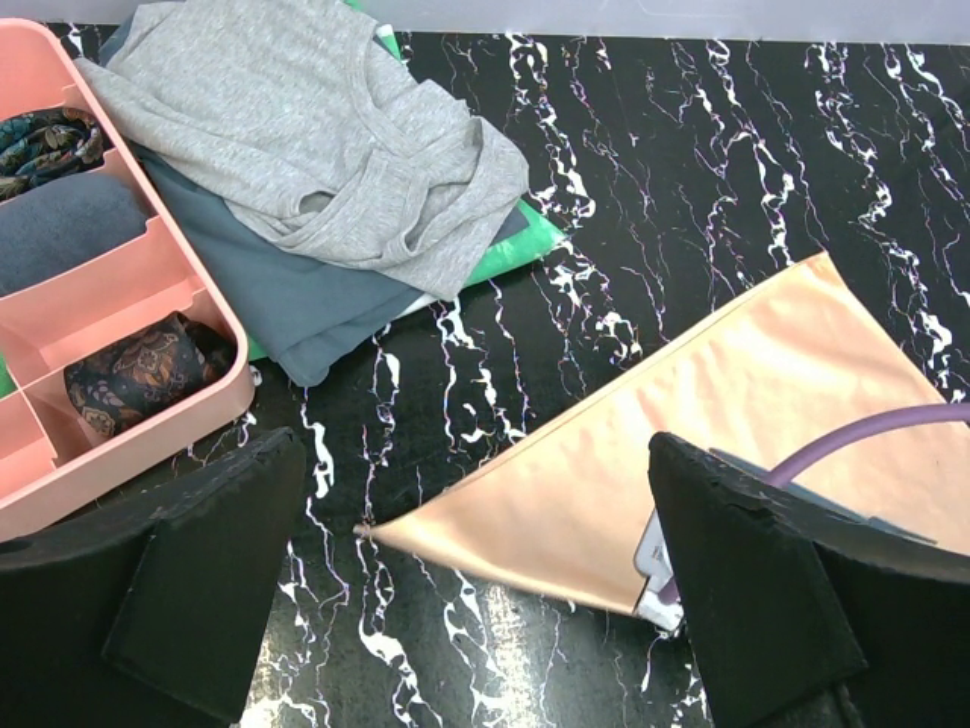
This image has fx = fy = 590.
Projected onto the approach axis, the distance from the fingertips to the grey cloth at 352,163 comes to 31.1 centimetres.
Distance from the fingertips to the pink tray at 58,466: 28.0 centimetres.
For the fingers to line up with the grey cloth at 352,163, the hand should shift 9.9 centimetres to the left.
